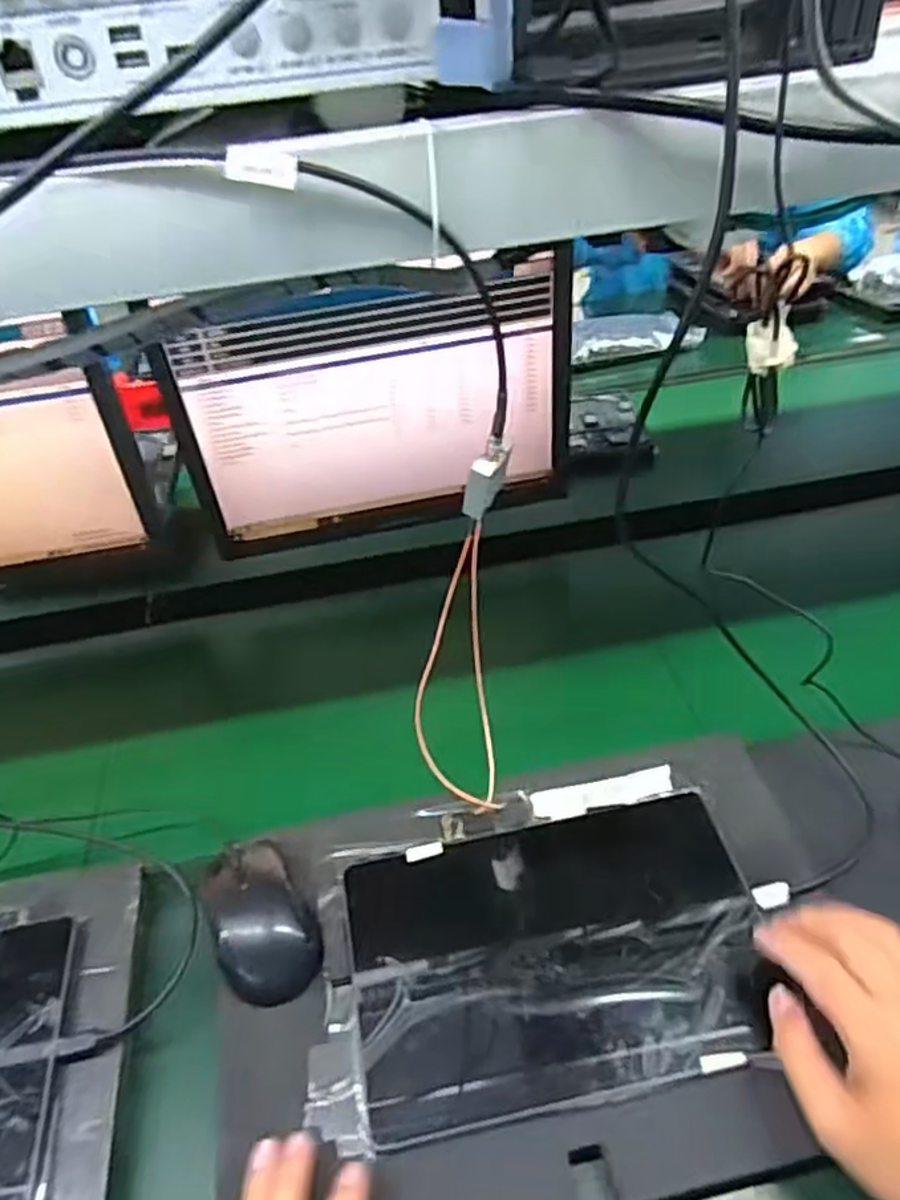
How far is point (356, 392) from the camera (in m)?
0.72
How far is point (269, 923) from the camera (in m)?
0.50
